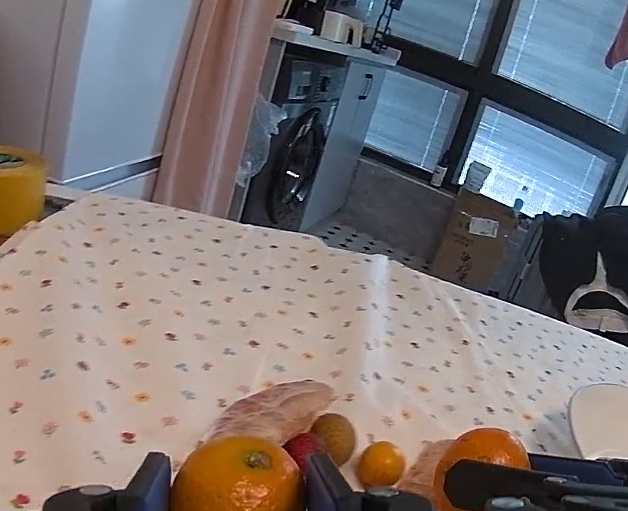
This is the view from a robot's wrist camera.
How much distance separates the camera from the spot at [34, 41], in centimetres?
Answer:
83.0 cm
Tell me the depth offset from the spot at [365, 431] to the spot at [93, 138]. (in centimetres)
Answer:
63.5 cm
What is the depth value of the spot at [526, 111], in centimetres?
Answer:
264.6 cm
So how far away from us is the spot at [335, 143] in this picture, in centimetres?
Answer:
239.2 cm
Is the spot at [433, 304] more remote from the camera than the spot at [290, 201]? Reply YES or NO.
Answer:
NO
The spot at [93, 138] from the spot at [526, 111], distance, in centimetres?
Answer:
228.8 cm
